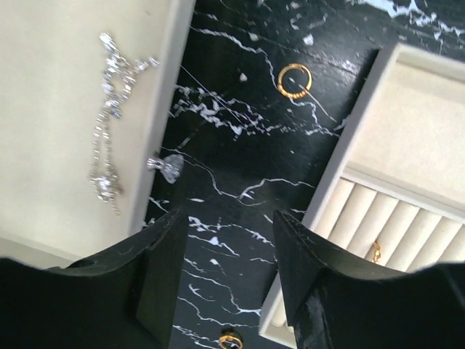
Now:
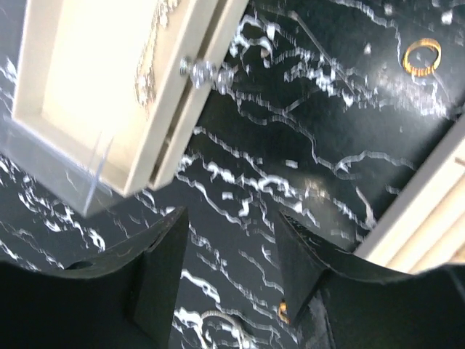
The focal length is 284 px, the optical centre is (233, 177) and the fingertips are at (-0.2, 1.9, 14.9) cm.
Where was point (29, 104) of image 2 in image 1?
out of view
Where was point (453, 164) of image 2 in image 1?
[342, 181]
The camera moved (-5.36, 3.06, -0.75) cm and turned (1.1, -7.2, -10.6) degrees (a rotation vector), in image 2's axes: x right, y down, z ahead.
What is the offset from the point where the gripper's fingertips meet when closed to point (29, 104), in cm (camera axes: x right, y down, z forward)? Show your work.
Match in image 1: out of view, so can't triangulate
Depth ≈ 25.3 cm
Right of the camera ≈ -18.4 cm
Down from the camera ≈ -6.6 cm
From the fingertips = (right, down, depth) − fingertips = (-18.4, -6.6, 25.3) − (-0.2, 1.9, 14.9) = (-18.2, -8.5, 10.4) cm
Between the fingers? no
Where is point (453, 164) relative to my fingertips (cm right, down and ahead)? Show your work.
Match in image 1: (342, 181)
Lens distortion: small
Corrected for the turn = (342, 181) rotated by (-1.1, 7.2, 10.6) degrees = (382, 211)
Shift in x = 382 − 453 = -71 px
Pixels from centre = 382 − 233 = 149 px
Depth = (focal length × move right − pixels from centre × move ahead) ÷ shift = (284 × (-5.36) − 149 × (-0.75)) ÷ (-71) = (-1522.24 − (-111.75)) ÷ (-71) = -1410.49 ÷ (-71) = 19.9 cm
Right of the camera ≈ 15.6 cm
Down from the camera ≈ -0.9 cm
From the fingertips = (right, down, depth) − fingertips = (15.6, -0.9, 19.9) − (-0.2, 1.9, 14.9) = (15.8, -2.8, 5.0) cm
Between the fingers? no
